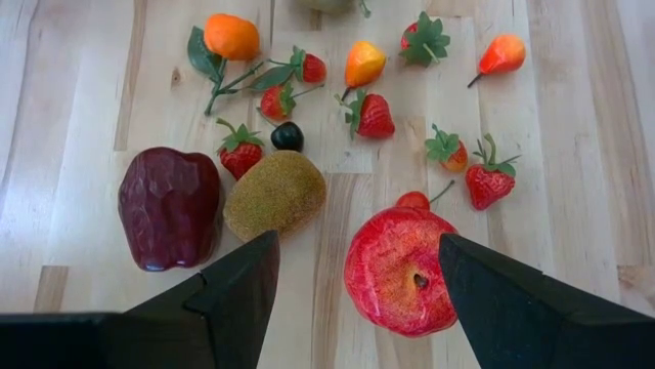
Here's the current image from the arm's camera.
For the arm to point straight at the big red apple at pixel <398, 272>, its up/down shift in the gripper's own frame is 51 millimetres down.
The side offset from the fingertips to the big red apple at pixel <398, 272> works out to 27 millimetres to the right.
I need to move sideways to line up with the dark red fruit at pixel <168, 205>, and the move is 112 millimetres to the left.
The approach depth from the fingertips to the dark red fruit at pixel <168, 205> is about 94 millimetres.
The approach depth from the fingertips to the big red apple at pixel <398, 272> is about 60 millimetres.
